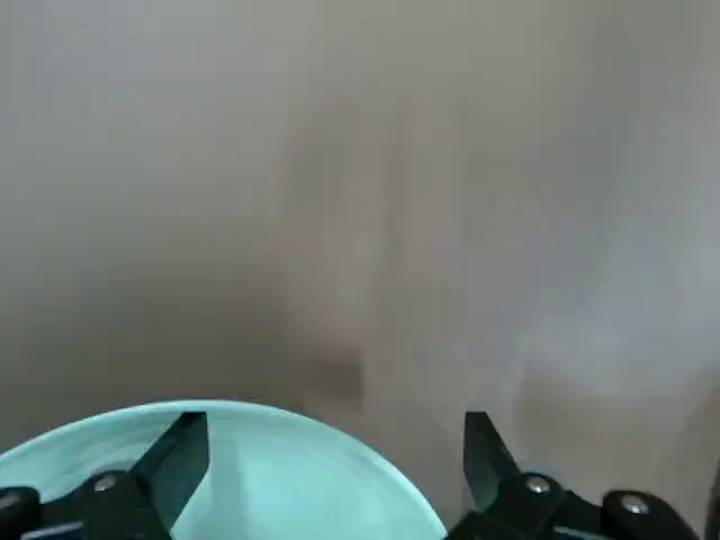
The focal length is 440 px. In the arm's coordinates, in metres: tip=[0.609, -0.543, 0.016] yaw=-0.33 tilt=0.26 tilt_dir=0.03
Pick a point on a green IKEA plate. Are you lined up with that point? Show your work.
Green IKEA plate: pixel (288, 477)
Spot straight below the gripper: (338, 417)
Error right in the image ≈ -0.019 m
Error up in the image ≈ -0.019 m
Image right, in the arm's axes = (cos(yaw), sin(yaw)) = (cos(-0.33), sin(-0.33)) = (0.946, -0.324)
Image up, in the arm's axes = (-sin(yaw), cos(yaw)) = (0.324, 0.946)
Move = error right · image right + error up · image up = -0.019 · (0.946, -0.324) + (-0.019) · (0.324, 0.946) = (-0.024, -0.012) m
New position = tip + move = (0.609, -0.543) + (-0.024, -0.012) = (0.585, -0.555) m
Length of the move = √((-0.024)² + (-0.012)²) = 0.027 m
Lined up (within 0.02 m)? 0.027 ≥ 0.02, so no
